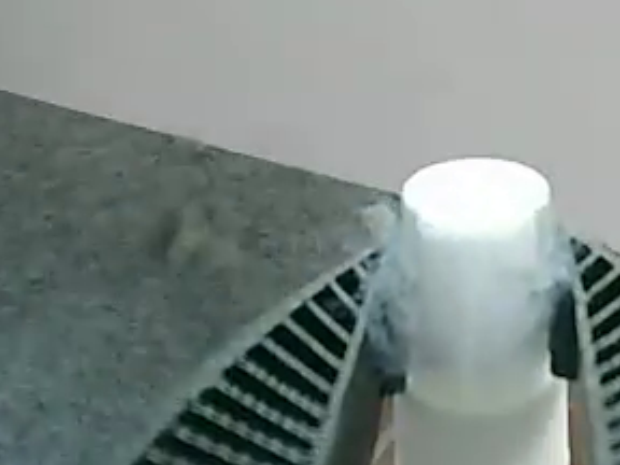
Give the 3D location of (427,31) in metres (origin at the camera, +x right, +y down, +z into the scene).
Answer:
(0.070, -0.122, 0.580)

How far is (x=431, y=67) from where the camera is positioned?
0.595 metres

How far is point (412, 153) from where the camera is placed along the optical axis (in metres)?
0.634

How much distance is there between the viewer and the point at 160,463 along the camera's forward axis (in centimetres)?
9.9

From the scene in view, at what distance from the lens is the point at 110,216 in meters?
0.557

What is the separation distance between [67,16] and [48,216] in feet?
0.427

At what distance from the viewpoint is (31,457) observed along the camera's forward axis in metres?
0.426

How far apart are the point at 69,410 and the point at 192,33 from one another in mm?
246

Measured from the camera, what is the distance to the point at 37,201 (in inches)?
21.69

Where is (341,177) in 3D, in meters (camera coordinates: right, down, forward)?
(0.020, -0.036, 0.648)

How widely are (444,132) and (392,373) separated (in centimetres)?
51.1

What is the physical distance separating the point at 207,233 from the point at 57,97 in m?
0.144

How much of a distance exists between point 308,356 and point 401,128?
51.8 cm

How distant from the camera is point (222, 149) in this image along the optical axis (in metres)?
0.640

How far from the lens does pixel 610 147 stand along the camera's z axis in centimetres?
61.6

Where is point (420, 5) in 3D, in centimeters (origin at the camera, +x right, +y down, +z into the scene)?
(6.5, -13.5, 56.9)

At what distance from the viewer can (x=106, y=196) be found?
1.860 ft
